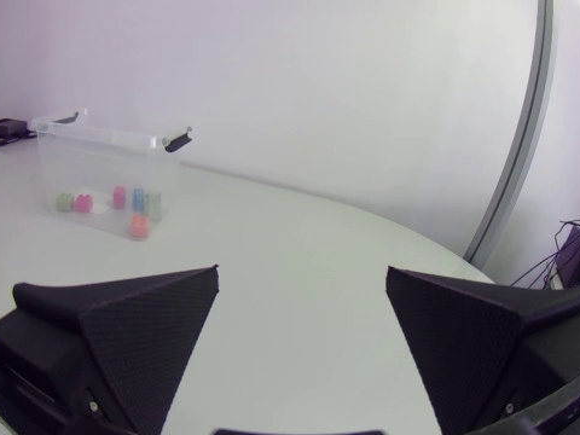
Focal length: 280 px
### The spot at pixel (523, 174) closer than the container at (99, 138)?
No.

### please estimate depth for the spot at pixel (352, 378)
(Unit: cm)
27.1cm.

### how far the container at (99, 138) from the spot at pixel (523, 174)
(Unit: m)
0.858m.

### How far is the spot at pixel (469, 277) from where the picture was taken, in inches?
21.1in.

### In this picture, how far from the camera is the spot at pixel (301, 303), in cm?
37.6cm.

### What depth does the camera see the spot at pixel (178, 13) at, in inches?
23.3in.

